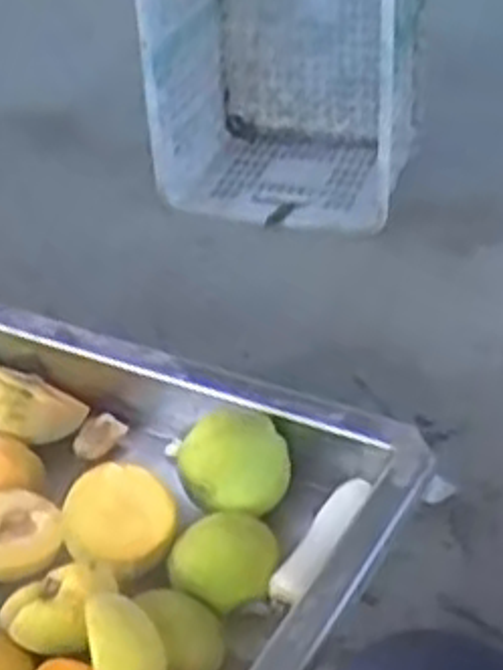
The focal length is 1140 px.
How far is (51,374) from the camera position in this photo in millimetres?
744

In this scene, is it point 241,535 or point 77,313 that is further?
point 77,313

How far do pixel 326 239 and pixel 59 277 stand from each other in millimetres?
564

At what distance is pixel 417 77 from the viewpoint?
1619mm

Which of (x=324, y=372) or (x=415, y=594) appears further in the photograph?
(x=324, y=372)

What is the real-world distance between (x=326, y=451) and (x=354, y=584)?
0.106 metres

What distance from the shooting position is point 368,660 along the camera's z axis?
19.31 inches

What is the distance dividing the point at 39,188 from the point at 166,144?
0.286 meters

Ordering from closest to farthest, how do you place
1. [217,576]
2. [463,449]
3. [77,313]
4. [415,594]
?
[217,576], [415,594], [463,449], [77,313]

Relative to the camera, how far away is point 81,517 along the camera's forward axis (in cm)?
60.1

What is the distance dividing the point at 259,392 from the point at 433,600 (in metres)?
0.488

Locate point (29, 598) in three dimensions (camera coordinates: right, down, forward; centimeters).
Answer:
(-10.9, 12.9, 55.2)

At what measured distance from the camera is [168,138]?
5.481ft

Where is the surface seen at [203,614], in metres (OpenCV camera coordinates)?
(-0.026, 0.148, 0.596)

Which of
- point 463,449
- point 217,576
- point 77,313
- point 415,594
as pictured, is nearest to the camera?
point 217,576

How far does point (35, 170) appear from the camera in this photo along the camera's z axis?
6.031 feet

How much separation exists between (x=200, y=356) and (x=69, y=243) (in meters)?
0.287

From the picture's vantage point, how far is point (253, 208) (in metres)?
1.676

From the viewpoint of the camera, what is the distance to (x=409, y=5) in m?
1.472

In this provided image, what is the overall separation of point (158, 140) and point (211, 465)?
1109 mm

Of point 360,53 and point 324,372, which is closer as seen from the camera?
point 324,372

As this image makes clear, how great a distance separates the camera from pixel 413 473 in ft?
1.996

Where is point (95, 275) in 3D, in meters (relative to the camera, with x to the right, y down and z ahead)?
(-0.259, -0.098, 1.917)
